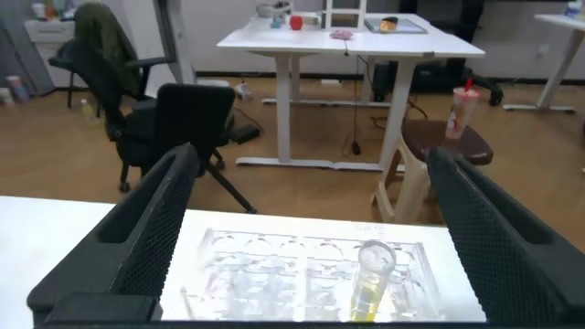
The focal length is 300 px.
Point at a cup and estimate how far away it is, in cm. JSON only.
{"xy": [466, 99], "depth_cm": 103.0}
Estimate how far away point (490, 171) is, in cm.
174.1
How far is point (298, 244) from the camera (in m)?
0.387
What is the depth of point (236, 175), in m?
1.723
